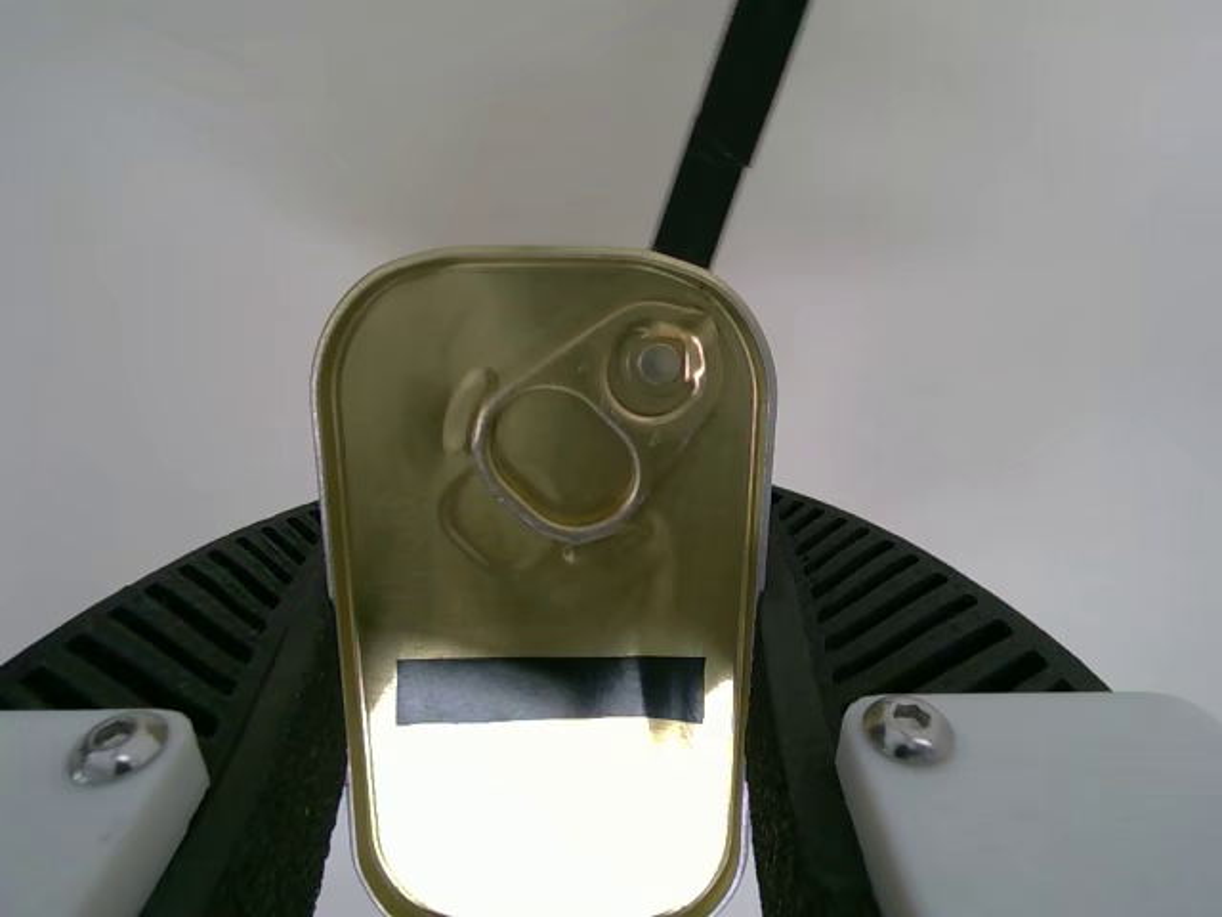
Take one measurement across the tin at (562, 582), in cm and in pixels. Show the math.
True span ≈ 5.3 cm
Edge pixels: (331, 582), (762, 582)
Apparent span = 762 - 331 = 431 px
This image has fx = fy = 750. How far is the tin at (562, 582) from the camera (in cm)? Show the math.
Depth = focal length * true span / apparent span = 750 * 5.3 / 431 = 9.2 cm
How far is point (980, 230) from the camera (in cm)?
21.7
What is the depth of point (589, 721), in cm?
9.5
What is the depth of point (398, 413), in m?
0.089
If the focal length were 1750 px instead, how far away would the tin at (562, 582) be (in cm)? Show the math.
Depth = focal length * true span / apparent span = 1750 * 5.3 / 431 = 21.5 cm
